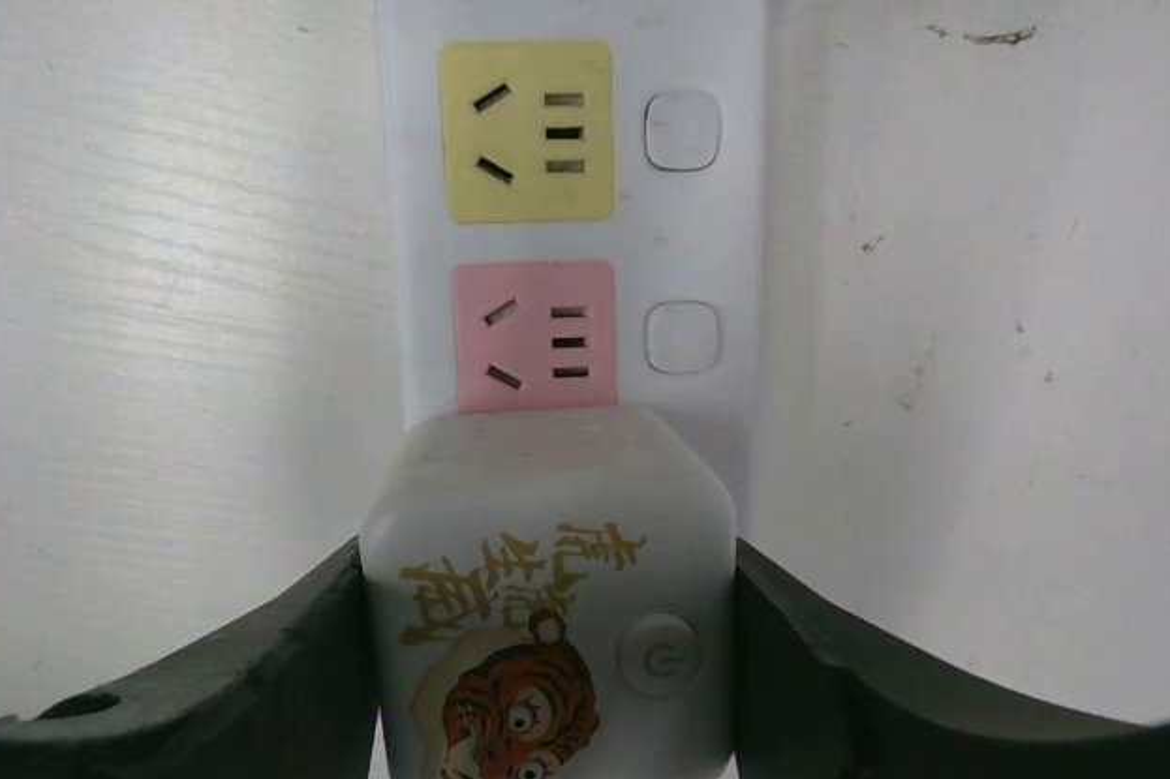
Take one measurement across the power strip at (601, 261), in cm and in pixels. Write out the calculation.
Physical size ≈ 7.5 cm
Edges: (397, 261), (759, 261)
Size in pixels = 759 - 397 = 362 px
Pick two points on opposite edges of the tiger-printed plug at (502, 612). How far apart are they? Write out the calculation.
Physical size ≈ 5.2 cm
Edges: (372, 623), (730, 593)
Size in pixels = sqrt((730 - 372)^2 + (623 - 593)^2) = 359 px
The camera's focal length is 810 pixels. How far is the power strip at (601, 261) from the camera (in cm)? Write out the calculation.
Distance = focal length * physical size / size in pixels = 810 * 7.5 / 362 = 16.8 cm
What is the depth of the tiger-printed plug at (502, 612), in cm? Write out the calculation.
Distance = focal length * physical size / size in pixels = 810 * 5.2 / 359 = 11.7 cm
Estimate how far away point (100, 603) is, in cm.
20.6
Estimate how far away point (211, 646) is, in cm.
9.4
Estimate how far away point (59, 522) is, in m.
0.200
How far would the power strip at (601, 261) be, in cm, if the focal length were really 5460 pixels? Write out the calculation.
Distance = focal length * physical size / size in pixels = 5460 * 7.5 / 362 = 113.1 cm
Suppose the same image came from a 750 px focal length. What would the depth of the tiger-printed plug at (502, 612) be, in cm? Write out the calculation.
Distance = focal length * physical size / size in pixels = 750 * 5.2 / 359 = 10.9 cm
